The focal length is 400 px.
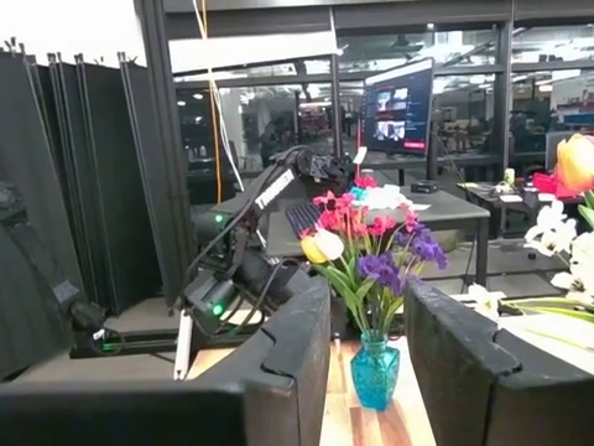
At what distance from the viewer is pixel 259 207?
0.65 metres

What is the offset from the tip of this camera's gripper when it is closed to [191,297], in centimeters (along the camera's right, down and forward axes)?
(-16.8, 8.7, 47.2)

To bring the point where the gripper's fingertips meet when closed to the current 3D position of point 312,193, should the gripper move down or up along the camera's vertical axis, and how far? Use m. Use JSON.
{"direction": "up", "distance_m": 0.075}

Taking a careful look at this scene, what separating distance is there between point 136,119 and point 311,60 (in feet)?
5.13

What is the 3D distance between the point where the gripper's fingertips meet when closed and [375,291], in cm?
49.3

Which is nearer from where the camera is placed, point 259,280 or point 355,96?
point 259,280

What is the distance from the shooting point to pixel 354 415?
2.166ft

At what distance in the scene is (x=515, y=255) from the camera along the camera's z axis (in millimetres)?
3338

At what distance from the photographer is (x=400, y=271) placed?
56.0cm

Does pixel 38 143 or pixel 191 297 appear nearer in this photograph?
pixel 191 297

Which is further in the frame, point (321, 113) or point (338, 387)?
point (321, 113)

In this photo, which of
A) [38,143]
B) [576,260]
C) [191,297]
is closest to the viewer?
[576,260]

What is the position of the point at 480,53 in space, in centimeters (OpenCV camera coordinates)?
(159.6, -146.9, 332.3)

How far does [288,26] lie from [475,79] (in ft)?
5.46

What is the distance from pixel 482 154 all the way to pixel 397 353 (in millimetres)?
3273

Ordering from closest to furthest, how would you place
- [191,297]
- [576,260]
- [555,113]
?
1. [576,260]
2. [191,297]
3. [555,113]

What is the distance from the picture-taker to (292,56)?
3.36 metres

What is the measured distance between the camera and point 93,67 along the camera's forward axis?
8.283ft

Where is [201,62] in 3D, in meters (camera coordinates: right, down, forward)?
(-0.776, -1.313, 3.355)

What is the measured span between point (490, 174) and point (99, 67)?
3.11 m

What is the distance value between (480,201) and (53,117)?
8.411ft

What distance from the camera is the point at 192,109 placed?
3.44m

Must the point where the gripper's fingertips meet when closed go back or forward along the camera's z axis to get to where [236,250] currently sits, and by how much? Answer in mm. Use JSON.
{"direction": "forward", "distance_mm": 485}

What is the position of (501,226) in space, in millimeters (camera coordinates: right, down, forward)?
(1818, 27, 3388)

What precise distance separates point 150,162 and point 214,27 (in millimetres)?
1358

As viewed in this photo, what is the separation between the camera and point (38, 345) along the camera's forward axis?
7.632ft

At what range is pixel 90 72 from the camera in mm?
2513
